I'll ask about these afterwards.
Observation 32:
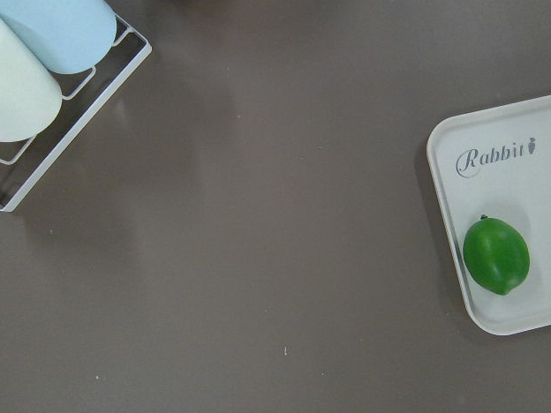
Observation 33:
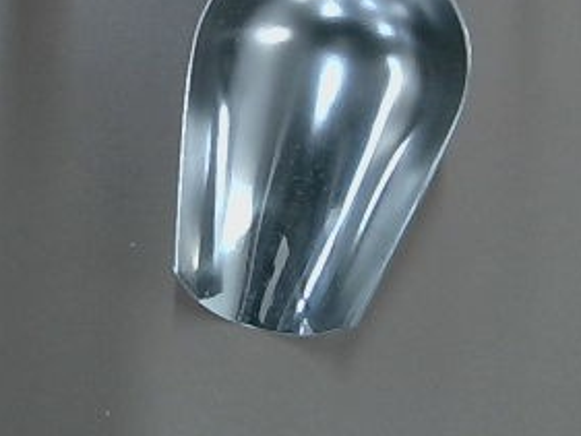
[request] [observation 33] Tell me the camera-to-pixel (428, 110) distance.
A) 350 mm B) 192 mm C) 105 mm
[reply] A
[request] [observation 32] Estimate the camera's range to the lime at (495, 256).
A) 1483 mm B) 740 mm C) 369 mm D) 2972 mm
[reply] C
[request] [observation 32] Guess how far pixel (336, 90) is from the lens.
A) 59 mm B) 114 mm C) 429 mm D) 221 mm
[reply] C
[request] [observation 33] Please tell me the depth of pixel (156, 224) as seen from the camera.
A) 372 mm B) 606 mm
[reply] A
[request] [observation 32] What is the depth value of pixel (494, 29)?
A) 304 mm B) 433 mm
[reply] B
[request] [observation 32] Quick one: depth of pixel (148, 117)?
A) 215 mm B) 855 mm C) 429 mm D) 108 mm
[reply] C
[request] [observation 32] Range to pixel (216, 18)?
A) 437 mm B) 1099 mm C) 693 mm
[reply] A
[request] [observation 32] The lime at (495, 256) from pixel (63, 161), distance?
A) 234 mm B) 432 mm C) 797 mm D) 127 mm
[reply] B
